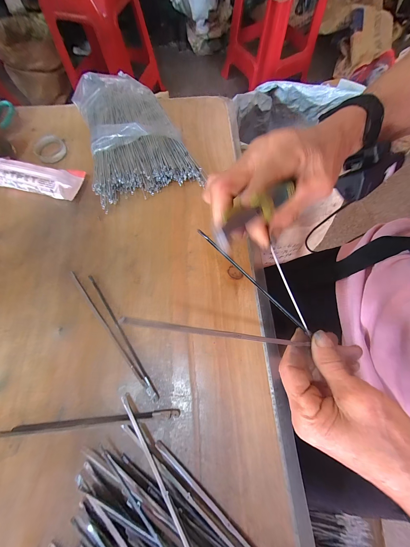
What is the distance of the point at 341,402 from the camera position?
0.507 ft

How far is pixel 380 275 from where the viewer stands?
258 mm

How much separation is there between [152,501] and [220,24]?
2.244 m

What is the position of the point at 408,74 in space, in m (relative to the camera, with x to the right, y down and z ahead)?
(0.215, -0.210, 0.219)

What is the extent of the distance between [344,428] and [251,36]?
2068 millimetres

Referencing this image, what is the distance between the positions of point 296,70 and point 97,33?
1078 millimetres

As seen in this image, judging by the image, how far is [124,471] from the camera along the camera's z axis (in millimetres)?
202

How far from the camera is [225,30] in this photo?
1492 mm

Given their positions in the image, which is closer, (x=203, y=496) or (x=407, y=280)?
(x=203, y=496)

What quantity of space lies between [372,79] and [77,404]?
1.506 metres

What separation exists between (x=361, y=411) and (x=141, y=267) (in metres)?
0.251

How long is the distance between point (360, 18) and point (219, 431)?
1.946 metres

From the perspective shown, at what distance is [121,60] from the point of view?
1.004 metres

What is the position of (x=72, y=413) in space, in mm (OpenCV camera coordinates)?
(-140, 148, 220)

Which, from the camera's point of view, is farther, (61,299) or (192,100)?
(192,100)

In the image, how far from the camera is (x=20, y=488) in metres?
0.202

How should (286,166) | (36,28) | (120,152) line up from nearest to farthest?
(286,166) → (120,152) → (36,28)

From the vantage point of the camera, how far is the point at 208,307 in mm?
256

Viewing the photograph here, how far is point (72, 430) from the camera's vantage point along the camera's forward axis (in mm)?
213

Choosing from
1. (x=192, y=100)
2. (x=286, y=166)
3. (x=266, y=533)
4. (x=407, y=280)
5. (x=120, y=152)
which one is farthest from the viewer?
(x=192, y=100)

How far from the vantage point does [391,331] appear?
22.9 cm

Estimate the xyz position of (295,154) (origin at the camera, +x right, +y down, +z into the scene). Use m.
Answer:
(0.066, -0.087, 0.152)
